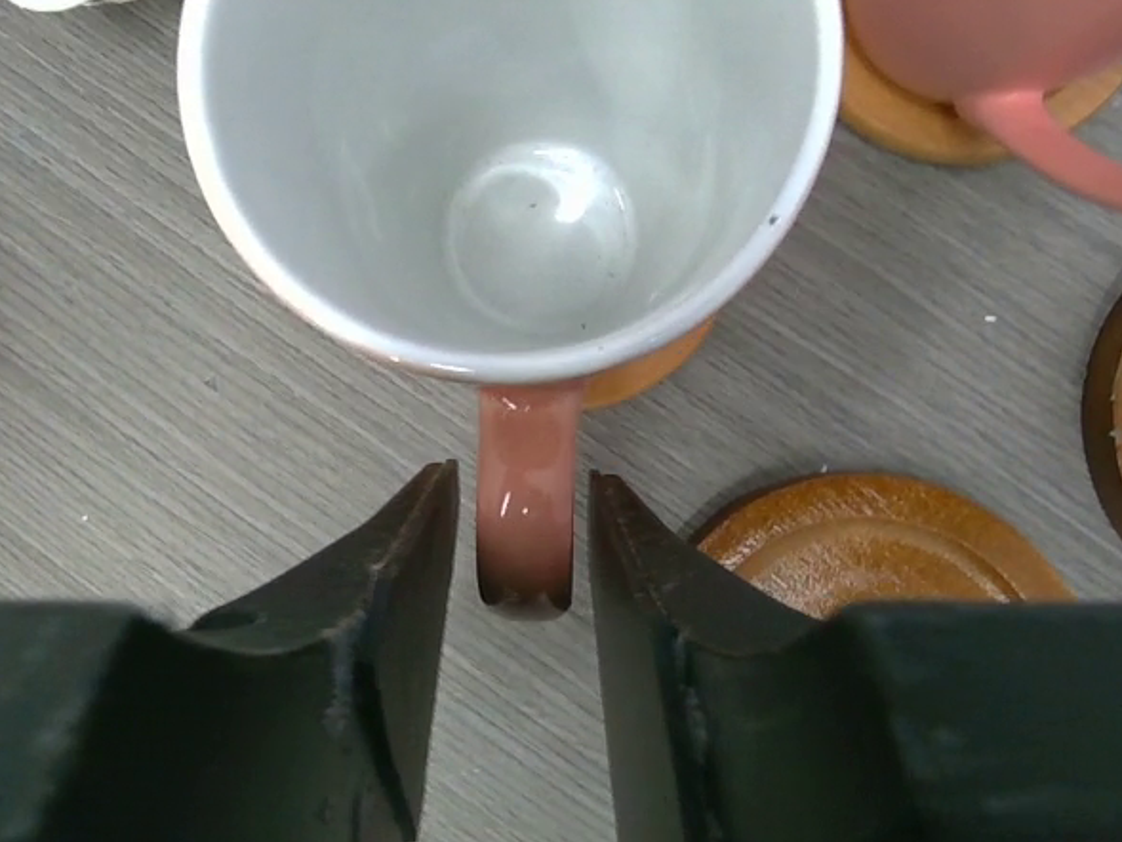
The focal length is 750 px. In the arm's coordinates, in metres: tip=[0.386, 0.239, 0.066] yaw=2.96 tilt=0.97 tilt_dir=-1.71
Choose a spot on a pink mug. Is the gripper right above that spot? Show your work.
Pink mug: pixel (980, 27)
Spot straight below the gripper: (518, 489)
Offset right in the image ≈ 0.092 m
Offset up in the image ≈ 0.091 m
Image right, in the arm's axes = (cos(yaw), sin(yaw)) = (cos(2.96), sin(2.96)) = (-0.984, 0.181)
Image up, in the arm's axes = (-sin(yaw), cos(yaw)) = (-0.181, -0.984)
Move = offset right × image right + offset up × image up = 0.092 × (-0.984, 0.181) + 0.091 × (-0.181, -0.984) = (-0.107, -0.073) m
Goal = tip + move = (0.386, 0.239) + (-0.107, -0.073) = (0.279, 0.166) m
Length of the move = √((-0.107)² + (-0.073)²) = 0.130 m
Lined up (within 0.02 m)? 0.130 ≥ 0.02, so no
